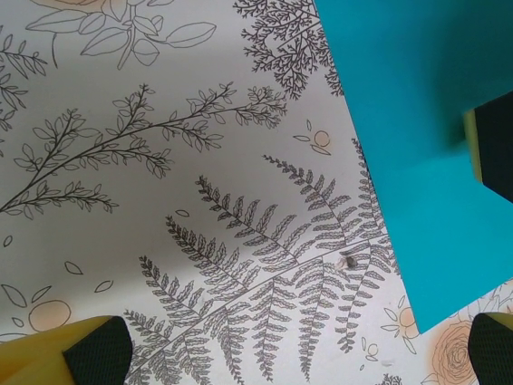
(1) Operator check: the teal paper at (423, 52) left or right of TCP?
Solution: Right
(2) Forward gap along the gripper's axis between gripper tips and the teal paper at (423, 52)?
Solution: 123 mm
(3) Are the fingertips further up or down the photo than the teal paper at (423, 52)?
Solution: Down
